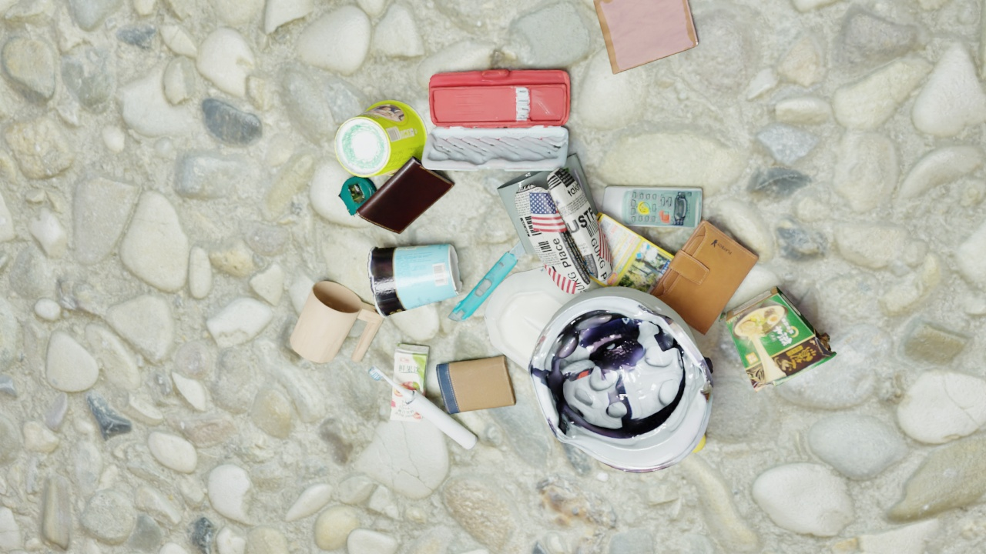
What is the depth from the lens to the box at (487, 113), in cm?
97.9
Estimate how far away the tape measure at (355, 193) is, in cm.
107.5
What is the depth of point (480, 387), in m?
1.103
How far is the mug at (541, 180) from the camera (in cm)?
99.3
